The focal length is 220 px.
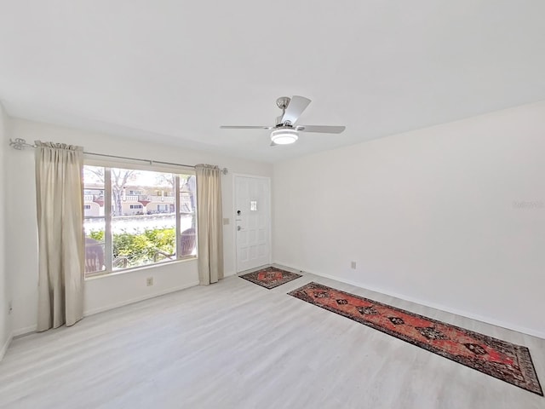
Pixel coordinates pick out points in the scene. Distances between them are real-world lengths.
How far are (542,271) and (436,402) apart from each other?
195 cm

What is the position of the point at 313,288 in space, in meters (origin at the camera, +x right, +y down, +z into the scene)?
(0.70, 1.41, 3.66)

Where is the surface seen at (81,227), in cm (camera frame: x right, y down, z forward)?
(-242, 29, 275)

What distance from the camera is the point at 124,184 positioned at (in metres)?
3.26

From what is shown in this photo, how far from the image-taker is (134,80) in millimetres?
1789

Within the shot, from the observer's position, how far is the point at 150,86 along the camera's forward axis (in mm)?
1878

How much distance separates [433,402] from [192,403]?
68.4 inches

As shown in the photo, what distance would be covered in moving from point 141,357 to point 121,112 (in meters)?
2.49

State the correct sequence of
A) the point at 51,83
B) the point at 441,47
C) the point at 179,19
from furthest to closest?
the point at 51,83 → the point at 441,47 → the point at 179,19

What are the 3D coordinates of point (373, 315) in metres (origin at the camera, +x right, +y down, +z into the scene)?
(1.29, 1.42, 2.78)

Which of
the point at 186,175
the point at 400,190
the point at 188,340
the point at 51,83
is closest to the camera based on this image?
the point at 51,83

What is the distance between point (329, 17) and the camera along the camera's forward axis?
123 cm

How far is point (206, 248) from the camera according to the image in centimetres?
389

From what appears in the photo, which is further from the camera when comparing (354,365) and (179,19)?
(354,365)

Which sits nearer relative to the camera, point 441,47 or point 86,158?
point 441,47

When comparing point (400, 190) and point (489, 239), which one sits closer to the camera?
point (489, 239)

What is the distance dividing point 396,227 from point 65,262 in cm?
444

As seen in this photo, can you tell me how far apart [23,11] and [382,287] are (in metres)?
4.51

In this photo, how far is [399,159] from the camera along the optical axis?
3.26 metres

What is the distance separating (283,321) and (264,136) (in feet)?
8.10

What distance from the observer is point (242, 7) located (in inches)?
45.7

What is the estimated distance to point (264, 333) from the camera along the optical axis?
242 centimetres

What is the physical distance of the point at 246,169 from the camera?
4.68 metres
